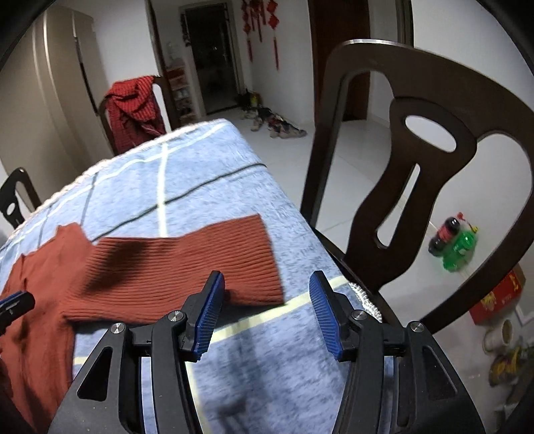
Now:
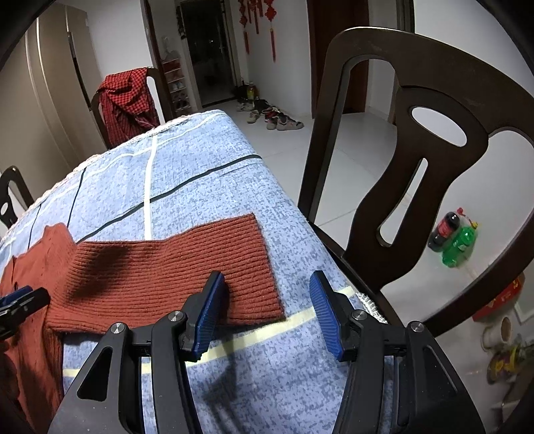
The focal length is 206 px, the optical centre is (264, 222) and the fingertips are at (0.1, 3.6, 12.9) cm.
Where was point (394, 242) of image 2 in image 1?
[390, 244]
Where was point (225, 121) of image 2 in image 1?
[232, 131]
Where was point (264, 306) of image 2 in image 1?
[267, 291]
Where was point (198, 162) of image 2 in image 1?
[208, 168]
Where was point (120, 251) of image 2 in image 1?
[138, 246]
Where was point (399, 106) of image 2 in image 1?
[393, 115]
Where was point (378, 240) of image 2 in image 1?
[376, 242]
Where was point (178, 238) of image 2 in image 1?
[192, 236]
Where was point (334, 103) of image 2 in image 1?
[333, 113]
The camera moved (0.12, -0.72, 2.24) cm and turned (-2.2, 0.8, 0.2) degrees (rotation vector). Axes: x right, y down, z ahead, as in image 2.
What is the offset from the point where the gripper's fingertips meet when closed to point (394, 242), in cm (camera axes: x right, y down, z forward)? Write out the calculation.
Same point in image 1: (390, 244)
Lens distortion: too large to triangulate
Estimated depth ~ 26.7 cm
Right of the camera ~ 19.9 cm
Down from the camera ~ 3.0 cm
From the fingertips = (right, down, depth) - fingertips = (19.9, 3.0, 26.7) - (0.1, 3.6, 12.9) = (19.8, -0.6, 13.8) cm
Between the fingers? no
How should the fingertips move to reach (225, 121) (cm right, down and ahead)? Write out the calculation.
Same point in image 1: (232, 131)
Lens distortion: too large to triangulate
Estimated depth ~ 27.9 cm
Right of the camera ~ -5.8 cm
Down from the camera ~ -15.3 cm
From the fingertips = (right, down, depth) - fingertips = (-5.8, -15.3, 27.9) - (0.1, 3.6, 12.9) = (-5.9, -18.9, 15.0) cm
Between the fingers? no
